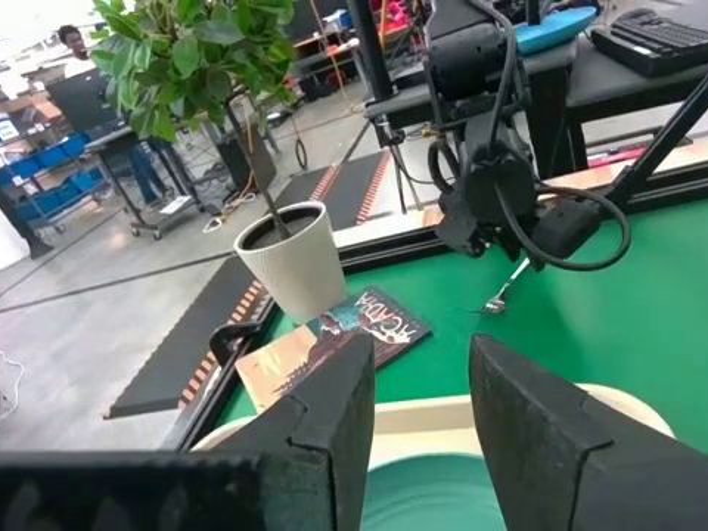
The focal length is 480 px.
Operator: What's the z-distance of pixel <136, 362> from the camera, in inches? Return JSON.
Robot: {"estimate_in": 113.3}
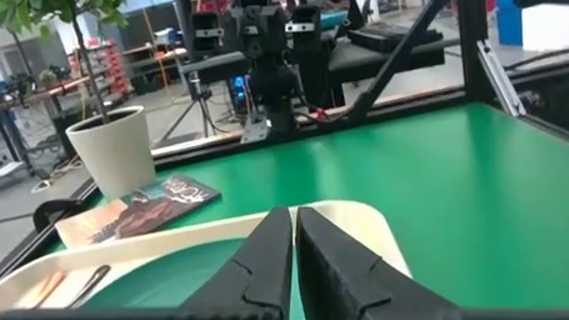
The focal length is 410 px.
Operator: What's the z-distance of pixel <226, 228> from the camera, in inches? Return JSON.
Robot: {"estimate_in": 18.8}
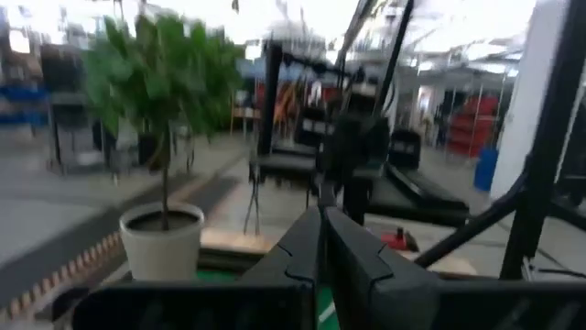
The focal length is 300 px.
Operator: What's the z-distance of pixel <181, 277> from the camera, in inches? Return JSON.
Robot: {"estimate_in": 20.2}
